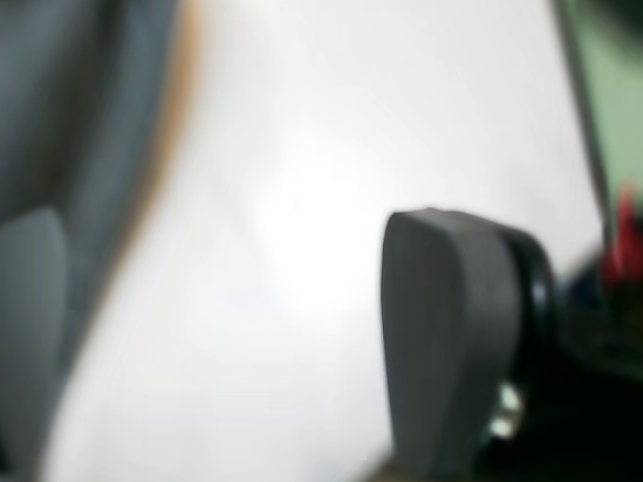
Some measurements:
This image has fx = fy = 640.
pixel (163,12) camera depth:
22cm
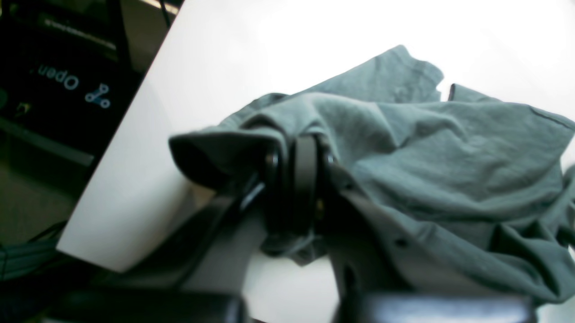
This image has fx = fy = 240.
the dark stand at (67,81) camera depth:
67cm
